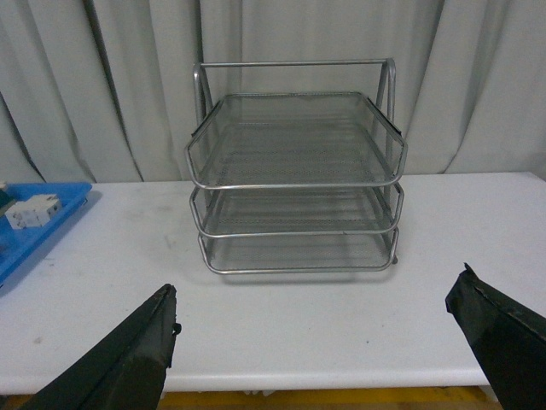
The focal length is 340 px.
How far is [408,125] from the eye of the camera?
2.236ft

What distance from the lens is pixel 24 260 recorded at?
0.546 meters

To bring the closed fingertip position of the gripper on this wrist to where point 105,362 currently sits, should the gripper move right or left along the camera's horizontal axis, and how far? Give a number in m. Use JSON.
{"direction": "left", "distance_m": 0.042}

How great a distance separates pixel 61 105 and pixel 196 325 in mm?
519

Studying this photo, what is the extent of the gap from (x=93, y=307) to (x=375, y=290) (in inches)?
15.19

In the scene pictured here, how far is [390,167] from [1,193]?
0.734m

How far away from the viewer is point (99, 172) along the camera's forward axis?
0.738 metres

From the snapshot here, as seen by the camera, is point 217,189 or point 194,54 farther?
point 194,54

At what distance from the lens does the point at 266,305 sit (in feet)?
1.481

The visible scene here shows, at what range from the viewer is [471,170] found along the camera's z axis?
0.715 meters

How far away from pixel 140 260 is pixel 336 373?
346mm

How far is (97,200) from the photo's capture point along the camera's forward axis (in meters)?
0.713

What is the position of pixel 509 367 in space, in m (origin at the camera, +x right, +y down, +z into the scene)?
(0.056, 0.037, 0.079)

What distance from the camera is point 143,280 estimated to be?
50.1 centimetres

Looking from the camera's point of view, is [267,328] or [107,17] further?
[107,17]

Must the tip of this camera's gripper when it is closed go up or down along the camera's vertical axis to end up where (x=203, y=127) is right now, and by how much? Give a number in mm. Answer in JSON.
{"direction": "up", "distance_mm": 135}

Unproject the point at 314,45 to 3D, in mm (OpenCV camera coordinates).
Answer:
(72, -289, 597)

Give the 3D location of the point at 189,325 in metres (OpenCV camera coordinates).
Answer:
(-0.105, 0.146, 0.427)

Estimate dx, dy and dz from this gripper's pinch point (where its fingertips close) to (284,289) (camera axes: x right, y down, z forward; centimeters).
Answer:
(0.8, 9.1, 37.6)

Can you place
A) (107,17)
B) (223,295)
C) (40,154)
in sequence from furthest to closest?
(40,154), (107,17), (223,295)

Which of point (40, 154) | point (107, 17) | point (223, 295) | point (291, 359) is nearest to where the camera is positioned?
point (291, 359)

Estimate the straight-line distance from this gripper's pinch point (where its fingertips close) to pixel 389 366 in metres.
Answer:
0.328

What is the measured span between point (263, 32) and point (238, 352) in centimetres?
51.3

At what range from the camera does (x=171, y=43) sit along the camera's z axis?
58.8 cm

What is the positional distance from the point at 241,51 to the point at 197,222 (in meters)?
0.351

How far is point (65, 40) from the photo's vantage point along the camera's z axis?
0.580 m

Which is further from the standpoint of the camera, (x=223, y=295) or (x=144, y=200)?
(x=144, y=200)
